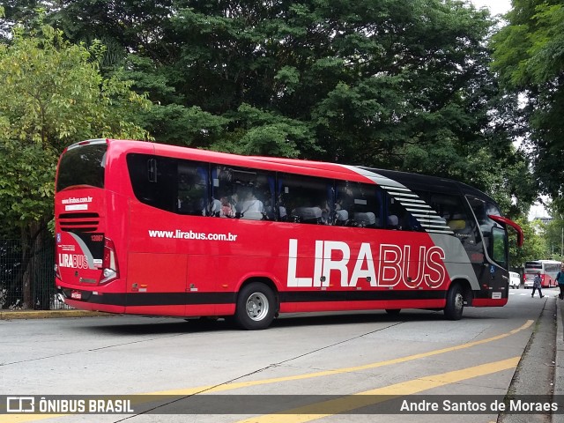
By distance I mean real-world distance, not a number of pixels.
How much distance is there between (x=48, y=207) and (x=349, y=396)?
1048cm

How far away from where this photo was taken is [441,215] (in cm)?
1677

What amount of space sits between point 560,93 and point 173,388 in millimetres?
14345

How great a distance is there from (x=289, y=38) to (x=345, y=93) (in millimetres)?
3333

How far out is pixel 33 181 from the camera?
14336 millimetres

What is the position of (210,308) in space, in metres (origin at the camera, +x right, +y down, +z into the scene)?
(-1.42, 1.92, 11.95)

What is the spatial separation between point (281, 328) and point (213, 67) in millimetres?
11252

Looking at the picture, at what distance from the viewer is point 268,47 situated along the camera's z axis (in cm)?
2119

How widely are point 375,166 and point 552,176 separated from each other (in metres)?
6.40

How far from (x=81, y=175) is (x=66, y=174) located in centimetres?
66

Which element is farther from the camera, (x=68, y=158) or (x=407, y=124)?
(x=407, y=124)

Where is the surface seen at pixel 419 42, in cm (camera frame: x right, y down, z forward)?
(514, -633, 2270)

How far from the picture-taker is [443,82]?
2397 cm

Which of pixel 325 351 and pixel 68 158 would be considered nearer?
pixel 325 351

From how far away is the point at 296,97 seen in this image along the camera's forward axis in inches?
869

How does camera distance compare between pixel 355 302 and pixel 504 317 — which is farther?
pixel 504 317

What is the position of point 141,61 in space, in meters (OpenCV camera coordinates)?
(-4.65, -4.97, 20.02)

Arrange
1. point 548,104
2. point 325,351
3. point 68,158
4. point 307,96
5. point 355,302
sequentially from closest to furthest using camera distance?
point 325,351
point 68,158
point 355,302
point 548,104
point 307,96

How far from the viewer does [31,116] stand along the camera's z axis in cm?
1408

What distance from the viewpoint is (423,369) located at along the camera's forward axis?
27.3ft

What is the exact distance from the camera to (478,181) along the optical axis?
2259 centimetres

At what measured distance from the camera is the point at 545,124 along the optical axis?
58.1ft

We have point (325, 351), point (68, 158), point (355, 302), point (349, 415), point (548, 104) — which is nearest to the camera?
point (349, 415)
